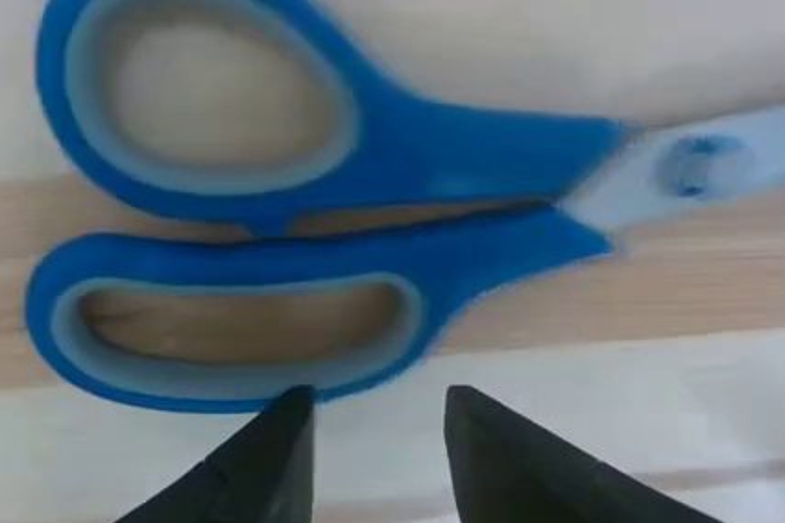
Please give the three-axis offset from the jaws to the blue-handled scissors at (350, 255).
6 mm to the left, 28 mm up, 3 mm forward

